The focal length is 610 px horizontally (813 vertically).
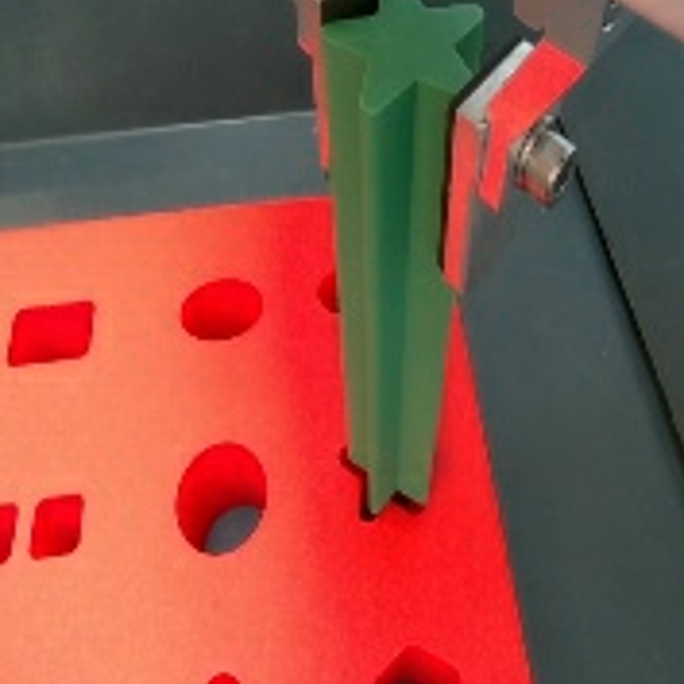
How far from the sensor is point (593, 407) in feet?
1.014

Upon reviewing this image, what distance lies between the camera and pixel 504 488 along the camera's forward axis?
0.291 metres

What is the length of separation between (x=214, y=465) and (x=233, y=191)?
0.161 metres

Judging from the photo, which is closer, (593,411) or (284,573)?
(284,573)

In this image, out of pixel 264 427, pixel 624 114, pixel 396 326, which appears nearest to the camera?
pixel 396 326

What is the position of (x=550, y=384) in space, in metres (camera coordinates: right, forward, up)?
(0.111, 0.315, -0.017)

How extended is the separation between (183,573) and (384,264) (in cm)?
13.4

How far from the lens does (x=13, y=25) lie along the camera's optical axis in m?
0.355

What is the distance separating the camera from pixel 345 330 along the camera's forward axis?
17.6 centimetres

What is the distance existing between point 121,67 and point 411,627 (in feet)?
0.998

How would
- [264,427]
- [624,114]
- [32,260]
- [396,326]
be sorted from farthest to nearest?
[624,114], [32,260], [264,427], [396,326]

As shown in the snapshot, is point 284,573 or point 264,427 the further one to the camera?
point 264,427

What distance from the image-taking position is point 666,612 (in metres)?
0.265

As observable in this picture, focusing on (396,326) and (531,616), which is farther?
(531,616)

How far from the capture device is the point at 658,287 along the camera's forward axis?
0.315m

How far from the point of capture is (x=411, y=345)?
0.167m

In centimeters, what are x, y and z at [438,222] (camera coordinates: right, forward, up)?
(2.2, 13.5, 2.0)

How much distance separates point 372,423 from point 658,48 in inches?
11.25

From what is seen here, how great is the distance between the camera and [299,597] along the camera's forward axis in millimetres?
222

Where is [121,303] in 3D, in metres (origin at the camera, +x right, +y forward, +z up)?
(-0.099, 0.279, 0.013)

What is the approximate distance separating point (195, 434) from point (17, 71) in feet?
0.769

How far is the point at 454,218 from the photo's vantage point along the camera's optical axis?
12.2cm

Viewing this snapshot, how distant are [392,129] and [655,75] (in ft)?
0.979
